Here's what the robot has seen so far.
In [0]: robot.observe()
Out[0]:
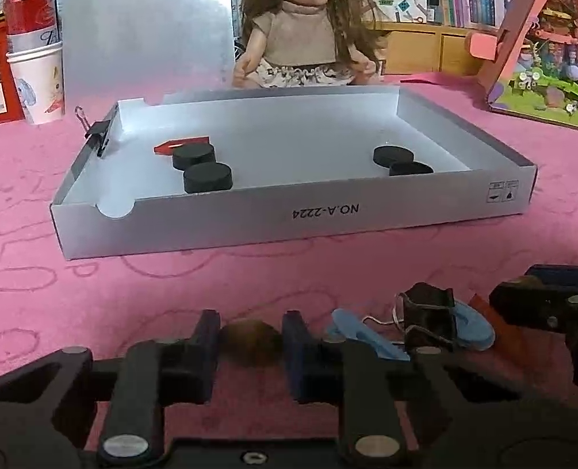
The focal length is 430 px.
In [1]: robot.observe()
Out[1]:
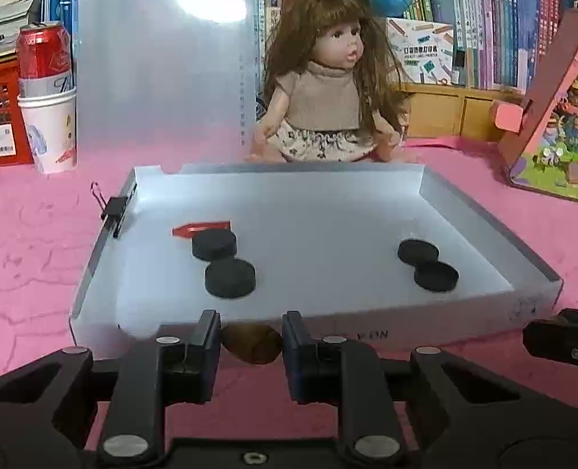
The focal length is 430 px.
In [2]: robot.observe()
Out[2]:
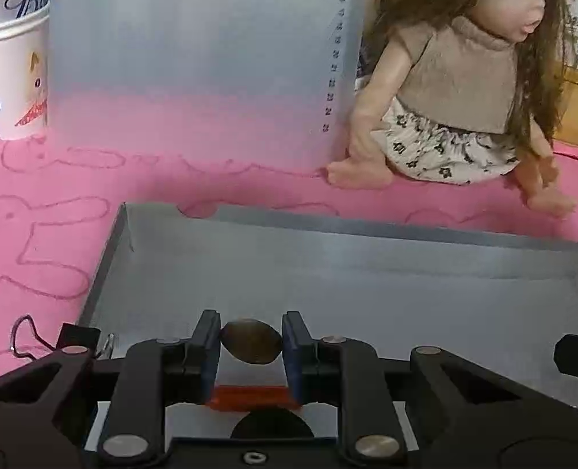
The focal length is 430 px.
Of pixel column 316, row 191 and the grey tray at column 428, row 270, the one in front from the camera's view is the grey tray at column 428, row 270.
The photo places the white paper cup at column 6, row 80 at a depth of 9.5 inches.
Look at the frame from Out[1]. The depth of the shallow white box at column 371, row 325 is 8.8 inches.
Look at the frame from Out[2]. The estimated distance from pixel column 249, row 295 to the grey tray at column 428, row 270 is 4.0 inches.
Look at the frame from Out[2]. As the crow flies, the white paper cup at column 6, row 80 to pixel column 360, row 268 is 10.6 inches.
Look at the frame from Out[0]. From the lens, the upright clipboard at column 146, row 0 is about 18.3 inches away.
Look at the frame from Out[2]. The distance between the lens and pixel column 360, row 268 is 8.9 inches.
